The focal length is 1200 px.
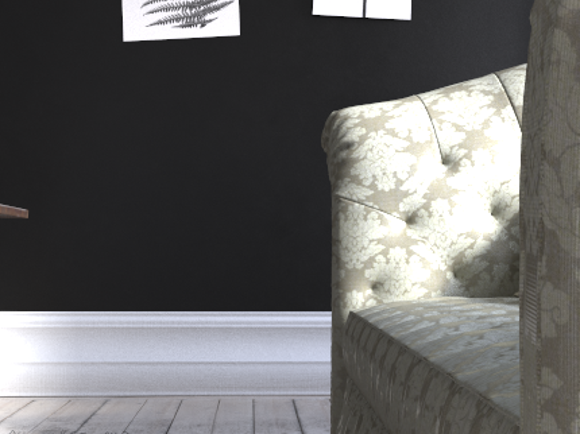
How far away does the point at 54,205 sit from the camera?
4.79 m

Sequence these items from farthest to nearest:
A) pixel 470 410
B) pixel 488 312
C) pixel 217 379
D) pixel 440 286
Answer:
pixel 217 379
pixel 440 286
pixel 488 312
pixel 470 410

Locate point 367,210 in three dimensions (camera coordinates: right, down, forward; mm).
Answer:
(192, -15, 2943)

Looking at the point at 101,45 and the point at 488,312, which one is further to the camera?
the point at 101,45

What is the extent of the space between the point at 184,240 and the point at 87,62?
809mm

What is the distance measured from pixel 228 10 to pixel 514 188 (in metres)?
2.19

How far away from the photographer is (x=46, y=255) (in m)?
4.78

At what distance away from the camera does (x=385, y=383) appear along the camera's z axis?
5.87 ft

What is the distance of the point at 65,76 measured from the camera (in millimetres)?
4808

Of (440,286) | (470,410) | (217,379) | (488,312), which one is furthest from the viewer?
(217,379)

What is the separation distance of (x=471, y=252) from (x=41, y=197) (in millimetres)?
2355

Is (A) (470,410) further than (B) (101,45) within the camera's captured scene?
No

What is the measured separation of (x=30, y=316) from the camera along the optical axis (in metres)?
4.77

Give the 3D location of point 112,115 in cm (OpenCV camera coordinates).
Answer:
(-70, -41, 481)

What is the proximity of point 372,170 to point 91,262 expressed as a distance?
2094 mm

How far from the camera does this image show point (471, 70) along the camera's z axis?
4.86 metres

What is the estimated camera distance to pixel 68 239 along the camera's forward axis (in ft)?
15.7

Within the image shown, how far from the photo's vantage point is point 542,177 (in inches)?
29.7

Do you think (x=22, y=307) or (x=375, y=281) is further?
(x=22, y=307)

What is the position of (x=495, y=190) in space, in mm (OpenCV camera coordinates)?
(512, -65, 2951)

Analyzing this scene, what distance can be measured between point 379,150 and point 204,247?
6.32ft

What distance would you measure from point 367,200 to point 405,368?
135cm

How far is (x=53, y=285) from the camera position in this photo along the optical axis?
4.78m
